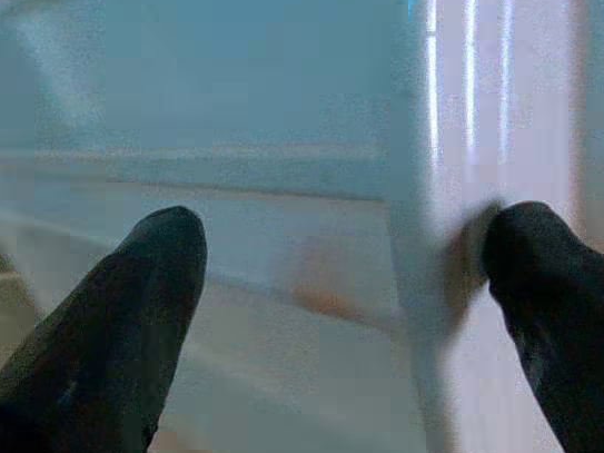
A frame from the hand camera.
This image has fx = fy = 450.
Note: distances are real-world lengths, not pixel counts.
Determine the distance from the spot at pixel [404, 186] to the spot at pixel [521, 79]. 3.6cm
Please determine how far apart the spot at pixel [414, 186] and the spot at pixel [524, 299] are. 2.9cm
The spot at pixel [521, 79] is how far from the camera? 9.6cm
